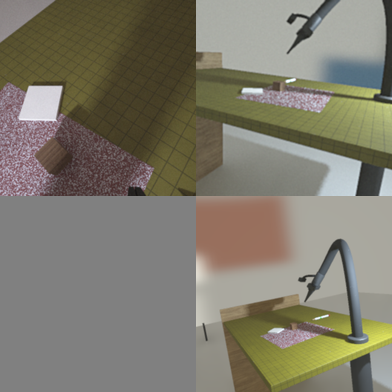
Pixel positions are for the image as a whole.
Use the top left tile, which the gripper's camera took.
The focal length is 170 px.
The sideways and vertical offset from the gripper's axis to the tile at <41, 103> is 13 cm left and 2 cm up.
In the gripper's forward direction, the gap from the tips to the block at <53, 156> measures 11 cm.
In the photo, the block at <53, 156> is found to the left of the gripper.
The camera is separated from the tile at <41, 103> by 31 cm.
